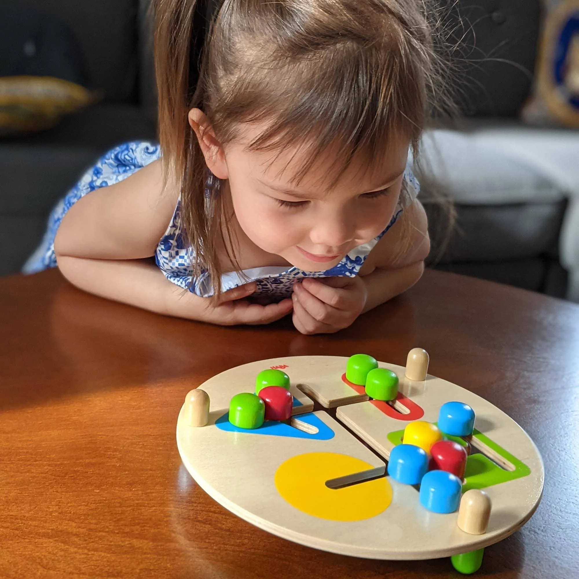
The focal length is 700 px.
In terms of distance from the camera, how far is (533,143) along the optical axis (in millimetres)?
1730

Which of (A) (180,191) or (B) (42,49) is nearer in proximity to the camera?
(A) (180,191)

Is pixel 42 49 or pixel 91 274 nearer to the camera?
pixel 91 274

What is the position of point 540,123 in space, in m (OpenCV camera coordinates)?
(0.71, -0.47, 1.98)

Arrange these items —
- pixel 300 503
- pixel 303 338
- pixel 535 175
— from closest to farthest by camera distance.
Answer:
pixel 300 503
pixel 303 338
pixel 535 175

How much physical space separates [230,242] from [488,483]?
1.50 feet

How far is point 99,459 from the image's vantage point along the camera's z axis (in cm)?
53

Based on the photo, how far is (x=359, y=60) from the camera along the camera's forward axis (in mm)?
585

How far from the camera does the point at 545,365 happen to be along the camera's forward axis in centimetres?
74

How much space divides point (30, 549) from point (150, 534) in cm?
7

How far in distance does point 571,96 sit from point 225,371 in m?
1.67

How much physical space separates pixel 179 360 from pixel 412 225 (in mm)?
366

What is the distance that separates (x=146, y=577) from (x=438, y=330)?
0.50 meters

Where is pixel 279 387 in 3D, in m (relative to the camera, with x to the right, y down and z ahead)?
(-0.01, 0.08, 0.58)

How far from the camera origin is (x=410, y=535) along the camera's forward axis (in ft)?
1.42

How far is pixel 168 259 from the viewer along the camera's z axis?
86 cm

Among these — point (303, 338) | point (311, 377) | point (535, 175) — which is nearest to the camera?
point (311, 377)

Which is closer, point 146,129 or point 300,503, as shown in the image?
point 300,503

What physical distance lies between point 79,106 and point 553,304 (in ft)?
3.80

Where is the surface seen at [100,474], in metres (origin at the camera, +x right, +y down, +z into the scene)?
(-0.14, 0.14, 0.51)

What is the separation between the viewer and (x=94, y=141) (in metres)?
1.56

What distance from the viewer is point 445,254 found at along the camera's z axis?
5.33 feet

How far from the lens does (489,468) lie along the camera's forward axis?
1.67 ft
